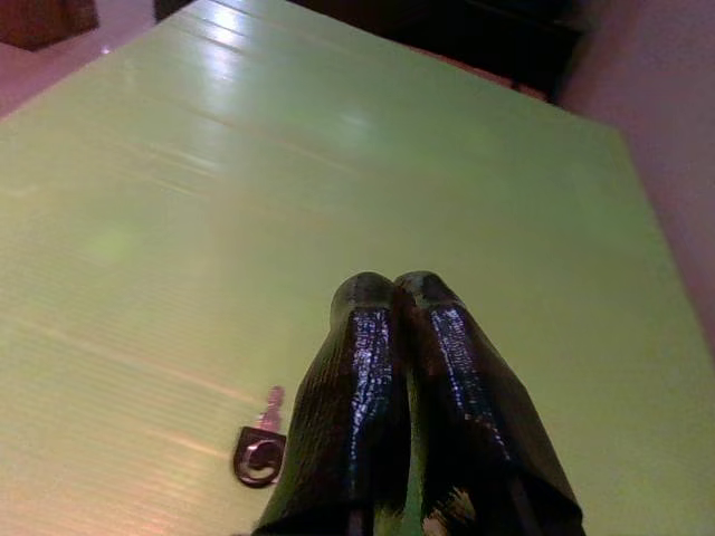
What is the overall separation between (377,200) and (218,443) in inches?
6.33

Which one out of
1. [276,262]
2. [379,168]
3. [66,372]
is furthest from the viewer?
[379,168]

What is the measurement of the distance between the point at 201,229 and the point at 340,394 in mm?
177

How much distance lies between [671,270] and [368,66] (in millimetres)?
281

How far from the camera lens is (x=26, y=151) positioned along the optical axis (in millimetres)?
221

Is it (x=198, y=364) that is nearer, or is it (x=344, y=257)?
(x=198, y=364)

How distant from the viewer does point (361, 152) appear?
0.30 metres

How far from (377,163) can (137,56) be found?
180 millimetres

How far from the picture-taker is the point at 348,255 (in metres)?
0.23

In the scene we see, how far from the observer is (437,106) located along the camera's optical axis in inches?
14.52

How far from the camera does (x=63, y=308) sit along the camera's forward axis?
0.571 ft

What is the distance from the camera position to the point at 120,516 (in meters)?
0.14

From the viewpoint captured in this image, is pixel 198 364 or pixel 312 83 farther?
pixel 312 83

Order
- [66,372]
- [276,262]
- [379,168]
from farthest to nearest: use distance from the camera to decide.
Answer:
1. [379,168]
2. [276,262]
3. [66,372]

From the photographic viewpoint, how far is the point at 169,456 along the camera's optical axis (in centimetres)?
15.0

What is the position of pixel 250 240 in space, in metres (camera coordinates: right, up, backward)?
(-0.054, 0.012, -0.221)

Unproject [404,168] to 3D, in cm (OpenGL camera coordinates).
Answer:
(3.0, 6.4, -29.6)

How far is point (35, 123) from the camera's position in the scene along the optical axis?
0.771 feet

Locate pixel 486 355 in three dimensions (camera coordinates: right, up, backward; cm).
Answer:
(1.9, -1.4, -6.7)

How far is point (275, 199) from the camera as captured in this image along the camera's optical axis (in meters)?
0.24

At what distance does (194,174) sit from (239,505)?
167mm

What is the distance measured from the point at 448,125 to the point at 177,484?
304 millimetres

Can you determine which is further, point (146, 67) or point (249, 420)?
point (146, 67)
